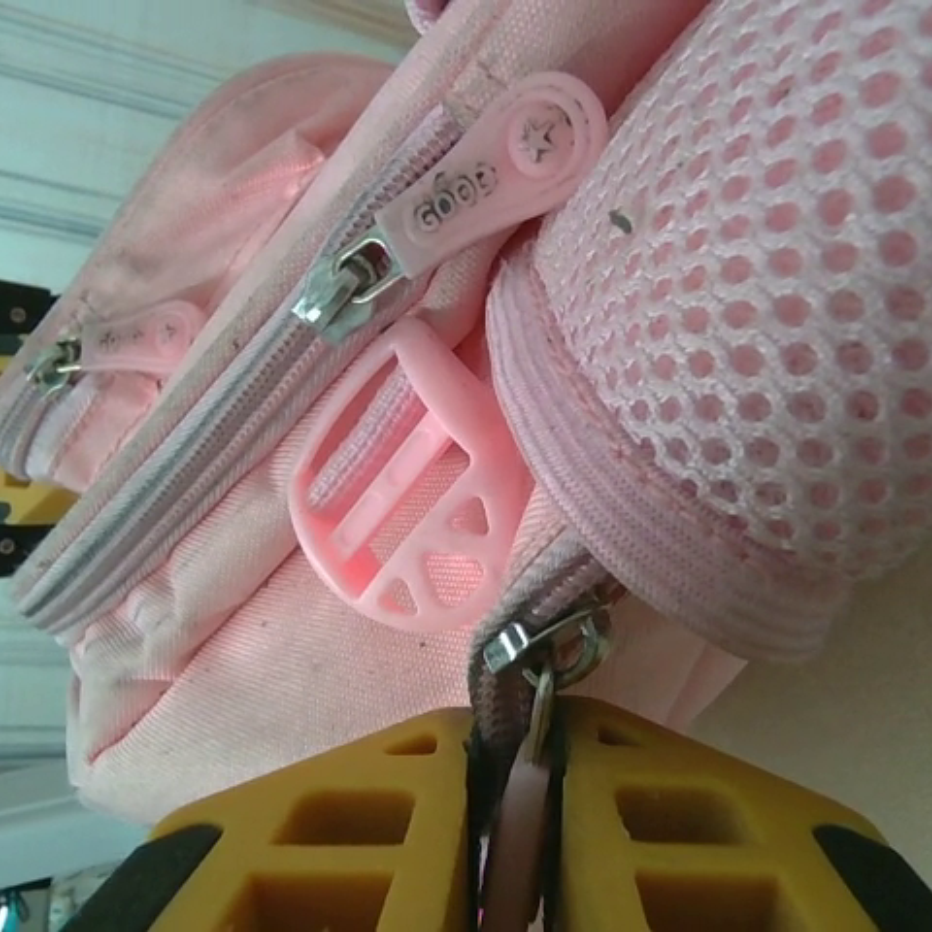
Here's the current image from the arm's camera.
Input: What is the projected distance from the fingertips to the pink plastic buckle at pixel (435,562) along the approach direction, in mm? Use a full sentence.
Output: The forward distance from the fingertips along the approach axis to the pink plastic buckle at pixel (435,562) is 14 mm.
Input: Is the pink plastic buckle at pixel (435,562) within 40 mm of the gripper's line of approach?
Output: Yes
